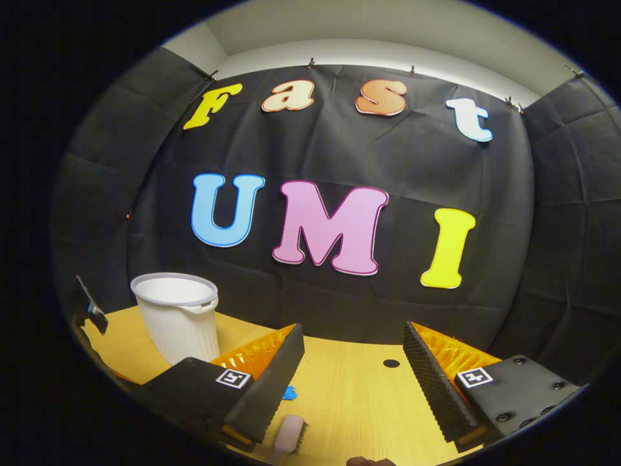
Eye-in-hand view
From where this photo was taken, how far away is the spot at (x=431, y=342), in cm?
9.2 cm
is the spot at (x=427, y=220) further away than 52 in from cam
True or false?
false
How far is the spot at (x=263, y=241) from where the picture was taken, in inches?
28.0 in
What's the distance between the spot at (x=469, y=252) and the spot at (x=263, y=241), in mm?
735 mm
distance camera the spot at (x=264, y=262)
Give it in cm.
70.9 cm
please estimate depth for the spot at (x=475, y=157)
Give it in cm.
57.8 cm
